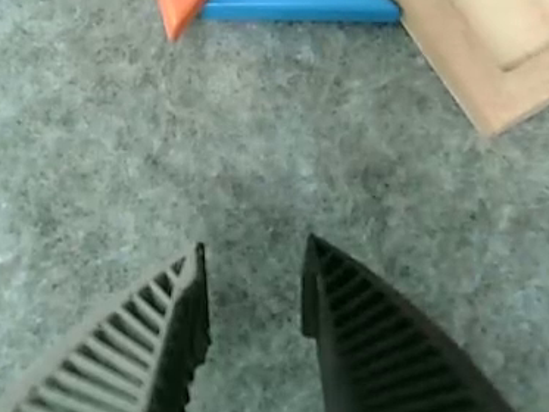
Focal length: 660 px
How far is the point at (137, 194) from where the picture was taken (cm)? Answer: The z-distance from the camera to the point at (137, 194) is 15.4 cm.
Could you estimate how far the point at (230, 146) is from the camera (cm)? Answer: From the viewpoint of this photo, the point at (230, 146) is 15.6 cm away.
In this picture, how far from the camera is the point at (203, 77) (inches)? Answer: The distance from the camera to the point at (203, 77) is 6.3 in.
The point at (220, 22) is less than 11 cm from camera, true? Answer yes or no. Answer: No.
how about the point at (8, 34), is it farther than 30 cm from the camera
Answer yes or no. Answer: No.
